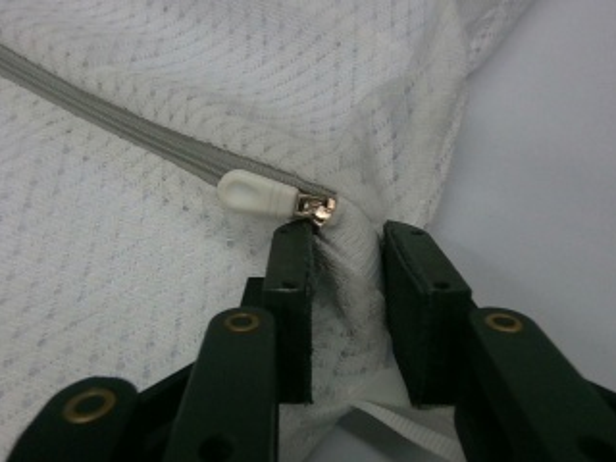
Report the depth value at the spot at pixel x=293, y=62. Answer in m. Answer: around 0.142 meters
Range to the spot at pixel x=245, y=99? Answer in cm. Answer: around 13.1 centimeters
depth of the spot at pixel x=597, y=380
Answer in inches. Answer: around 4.3 inches
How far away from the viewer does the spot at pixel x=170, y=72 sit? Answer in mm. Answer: around 142 millimeters
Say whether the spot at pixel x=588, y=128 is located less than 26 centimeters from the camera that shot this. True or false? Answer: true
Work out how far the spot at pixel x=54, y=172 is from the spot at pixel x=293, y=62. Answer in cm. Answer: around 8.2 centimeters
